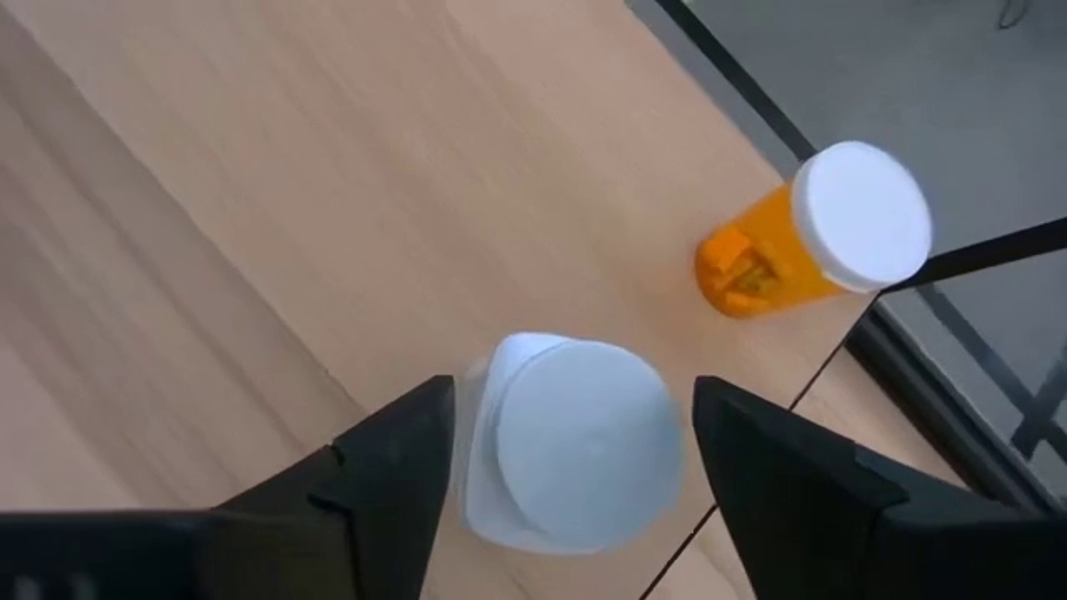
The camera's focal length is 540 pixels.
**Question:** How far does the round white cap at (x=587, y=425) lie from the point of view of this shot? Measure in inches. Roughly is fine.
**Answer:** It's about 4 in away.

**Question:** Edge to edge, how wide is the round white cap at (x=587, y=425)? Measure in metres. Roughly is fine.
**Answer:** Approximately 0.04 m.

